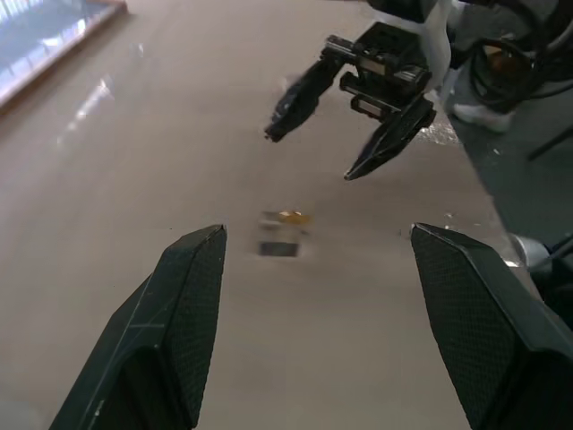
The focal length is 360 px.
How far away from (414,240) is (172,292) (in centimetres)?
6.8

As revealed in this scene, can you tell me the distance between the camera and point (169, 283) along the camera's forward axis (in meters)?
0.067

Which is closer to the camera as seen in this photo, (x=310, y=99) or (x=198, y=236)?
(x=198, y=236)

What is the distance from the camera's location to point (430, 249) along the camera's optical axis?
9.0 cm

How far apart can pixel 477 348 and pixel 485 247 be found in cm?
2.2

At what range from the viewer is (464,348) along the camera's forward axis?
0.229 ft

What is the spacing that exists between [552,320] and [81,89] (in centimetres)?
42.5

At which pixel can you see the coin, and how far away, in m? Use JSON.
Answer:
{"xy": [288, 218], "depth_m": 0.252}

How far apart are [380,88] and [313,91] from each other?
0.161 ft

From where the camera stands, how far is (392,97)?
247 mm

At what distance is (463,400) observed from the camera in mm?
69

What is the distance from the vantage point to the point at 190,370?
0.067 metres

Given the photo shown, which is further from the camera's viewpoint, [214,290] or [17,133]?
[17,133]

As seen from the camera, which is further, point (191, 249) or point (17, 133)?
point (17, 133)

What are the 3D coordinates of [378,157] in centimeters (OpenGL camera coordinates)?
(6.0, 3.8, -23.0)

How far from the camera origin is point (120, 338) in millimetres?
60

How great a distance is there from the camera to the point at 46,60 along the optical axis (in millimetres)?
379

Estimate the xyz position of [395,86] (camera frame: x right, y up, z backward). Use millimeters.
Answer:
(78, 92, -248)
